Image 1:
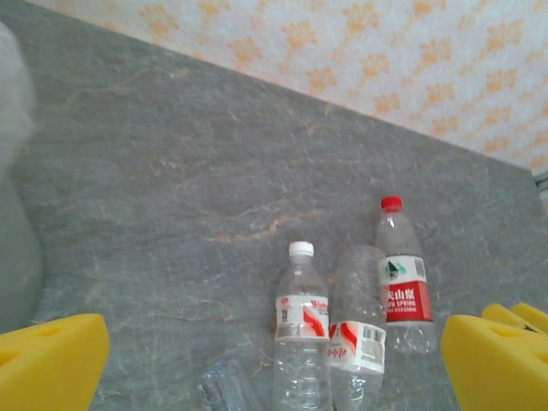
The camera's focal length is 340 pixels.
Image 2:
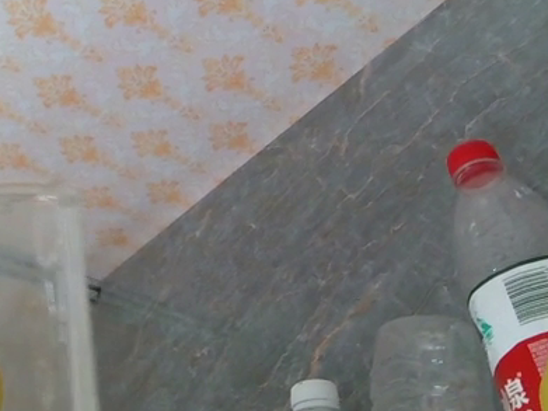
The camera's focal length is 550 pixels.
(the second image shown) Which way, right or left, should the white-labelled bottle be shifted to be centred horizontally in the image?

left

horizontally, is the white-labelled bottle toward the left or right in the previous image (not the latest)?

right

